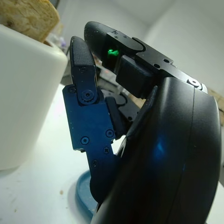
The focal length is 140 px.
**Question:** Can you tell me which is farther away, the spot at pixel (99, 105) or the bread at pixel (28, 16)?
(A) the spot at pixel (99, 105) (B) the bread at pixel (28, 16)
**Answer:** B

**Question:** Looking at this photo, what's the depth of the spot at pixel (13, 201)?
(A) 8.7 centimetres (B) 32.6 centimetres (C) 16.8 centimetres (D) 63.2 centimetres
**Answer:** C

**Question:** the spot at pixel (83, 141) further from lens than the spot at pixel (41, 196)
(A) No (B) Yes
**Answer:** A

**Question:** What's the camera depth reading for the spot at pixel (19, 126)?
(A) 11.4 centimetres (B) 16.8 centimetres (C) 7.7 centimetres (D) 24.9 centimetres
**Answer:** B

**Question:** What's the spatial distance between the spot at pixel (83, 141) and the bread at pixel (28, 16)?
(A) 24.3 centimetres (B) 7.6 centimetres (C) 13.6 centimetres
**Answer:** C

**Question:** Which one's nearer, the spot at pixel (39, 115) or the spot at pixel (70, 175)?
(A) the spot at pixel (39, 115) (B) the spot at pixel (70, 175)
**Answer:** A

